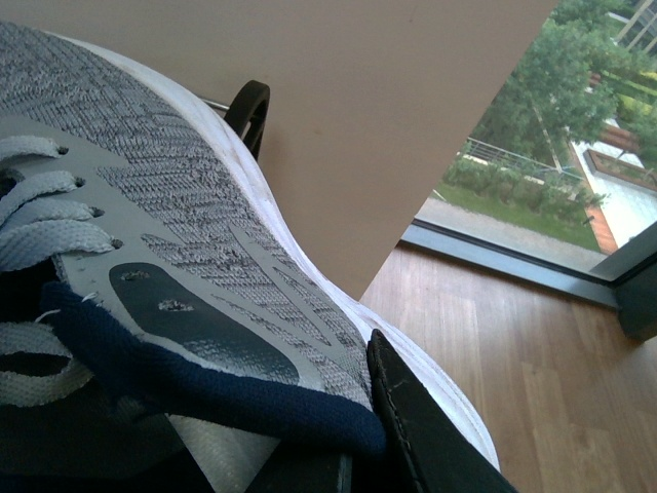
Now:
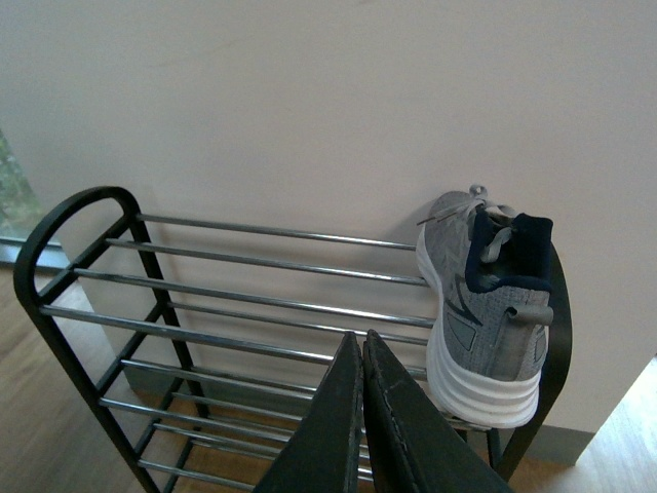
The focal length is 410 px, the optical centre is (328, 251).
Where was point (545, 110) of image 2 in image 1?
[399, 20]
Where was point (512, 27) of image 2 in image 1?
out of view
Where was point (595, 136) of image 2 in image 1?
[437, 62]
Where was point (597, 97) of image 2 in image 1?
[446, 22]
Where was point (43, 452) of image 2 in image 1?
out of view
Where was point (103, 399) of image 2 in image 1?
out of view
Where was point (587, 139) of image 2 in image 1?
[430, 63]
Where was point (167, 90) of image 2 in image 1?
out of view
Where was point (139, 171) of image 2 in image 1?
out of view
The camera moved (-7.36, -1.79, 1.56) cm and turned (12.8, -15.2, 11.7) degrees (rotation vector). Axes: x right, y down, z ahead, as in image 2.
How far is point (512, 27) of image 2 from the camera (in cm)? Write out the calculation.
Match in image 1: out of view, so can't triangulate
Depth ≈ 35.8 cm
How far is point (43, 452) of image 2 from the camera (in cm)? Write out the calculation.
Match in image 1: out of view, so can't triangulate
Depth ≈ 84.7 cm
